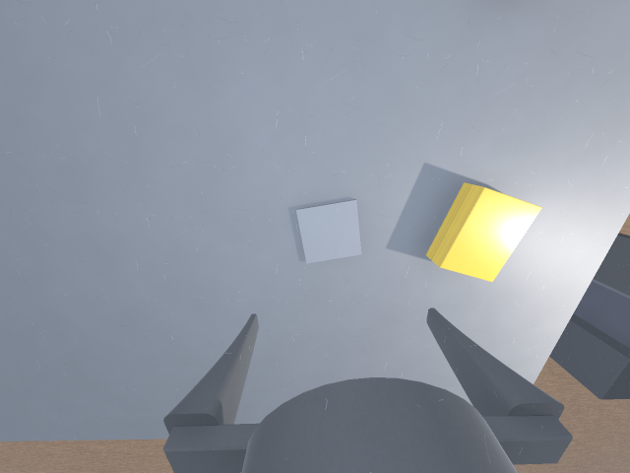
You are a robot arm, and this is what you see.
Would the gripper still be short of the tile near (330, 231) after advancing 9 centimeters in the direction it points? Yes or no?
Yes.
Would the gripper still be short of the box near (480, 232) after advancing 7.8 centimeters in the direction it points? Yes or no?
Yes.
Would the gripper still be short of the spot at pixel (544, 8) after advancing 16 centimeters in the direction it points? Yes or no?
Yes.
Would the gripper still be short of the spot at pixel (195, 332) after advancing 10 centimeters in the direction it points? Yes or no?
Yes.
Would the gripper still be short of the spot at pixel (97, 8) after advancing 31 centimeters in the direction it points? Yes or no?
No.
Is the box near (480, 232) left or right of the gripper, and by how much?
7.5 inches to the right.
